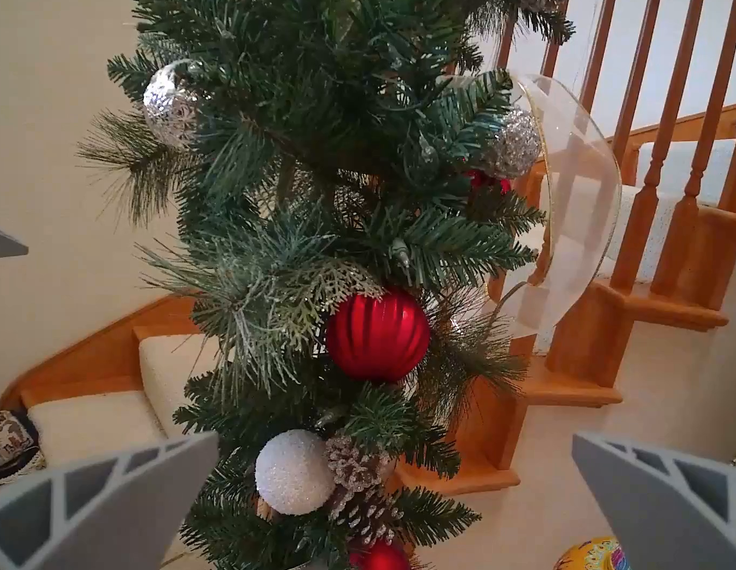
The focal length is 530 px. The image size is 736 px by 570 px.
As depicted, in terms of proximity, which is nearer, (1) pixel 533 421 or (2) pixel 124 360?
(1) pixel 533 421

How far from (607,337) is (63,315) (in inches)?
62.59

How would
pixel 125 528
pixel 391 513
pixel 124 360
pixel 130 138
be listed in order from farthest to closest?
pixel 124 360, pixel 130 138, pixel 391 513, pixel 125 528

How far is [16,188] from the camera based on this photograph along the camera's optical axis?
1438 millimetres

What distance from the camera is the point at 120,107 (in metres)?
1.56

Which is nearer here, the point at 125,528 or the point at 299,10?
the point at 125,528

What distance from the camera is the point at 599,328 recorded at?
39.42 inches

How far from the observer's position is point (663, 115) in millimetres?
933

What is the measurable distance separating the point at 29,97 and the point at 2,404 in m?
0.96

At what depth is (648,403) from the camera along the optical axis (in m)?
1.00

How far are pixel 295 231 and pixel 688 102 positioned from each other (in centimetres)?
96.8

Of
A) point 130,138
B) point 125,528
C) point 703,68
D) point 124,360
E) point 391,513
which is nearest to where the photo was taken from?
point 125,528

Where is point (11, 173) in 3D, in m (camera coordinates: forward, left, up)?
(1.415, 1.009, 0.317)

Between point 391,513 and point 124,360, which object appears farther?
point 124,360

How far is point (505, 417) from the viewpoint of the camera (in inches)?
39.27

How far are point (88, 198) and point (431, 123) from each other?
152.1 cm

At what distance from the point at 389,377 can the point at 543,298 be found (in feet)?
0.48

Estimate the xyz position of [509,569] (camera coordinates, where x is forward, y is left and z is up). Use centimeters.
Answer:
(107.7, -30.6, -62.2)

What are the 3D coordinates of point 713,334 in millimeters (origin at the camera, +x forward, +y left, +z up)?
(962, -683, -96)

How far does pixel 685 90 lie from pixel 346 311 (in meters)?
0.98

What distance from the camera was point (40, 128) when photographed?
1.43m

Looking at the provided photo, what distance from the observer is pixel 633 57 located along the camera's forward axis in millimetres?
914

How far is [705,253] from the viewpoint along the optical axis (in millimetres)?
977
